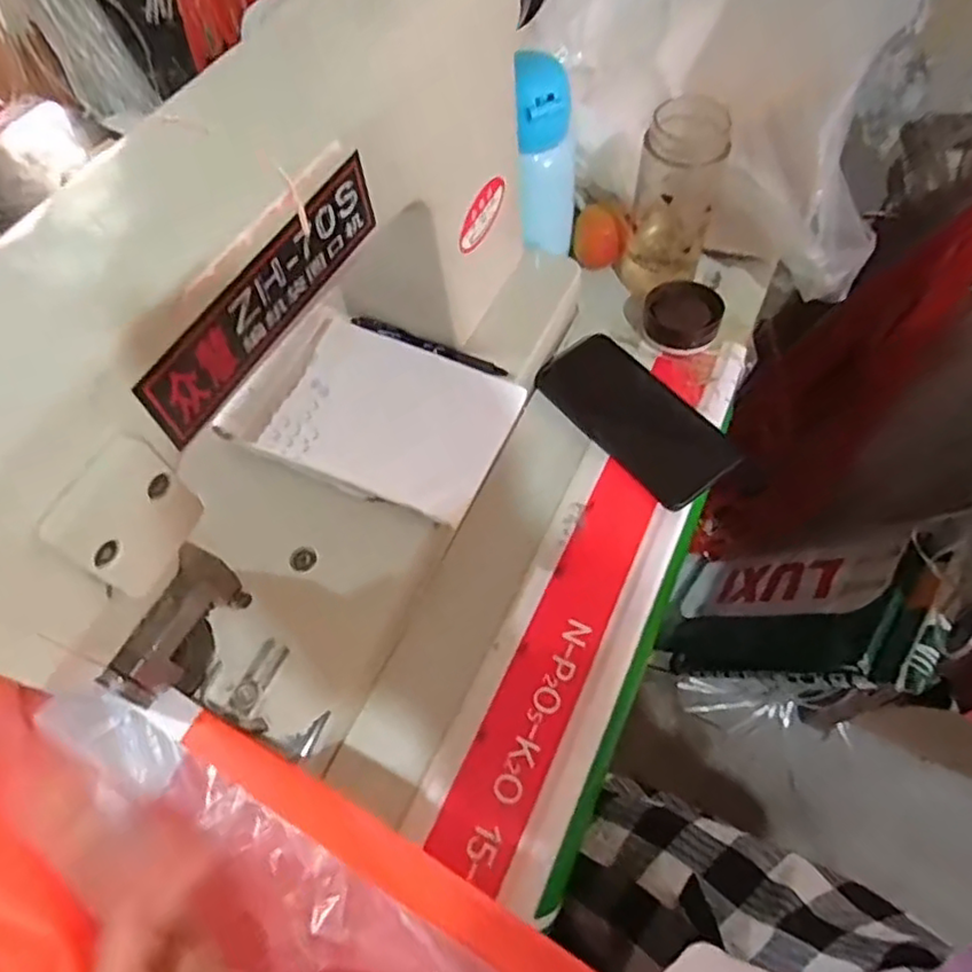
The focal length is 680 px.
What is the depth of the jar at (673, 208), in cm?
58.4
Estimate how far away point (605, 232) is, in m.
0.628
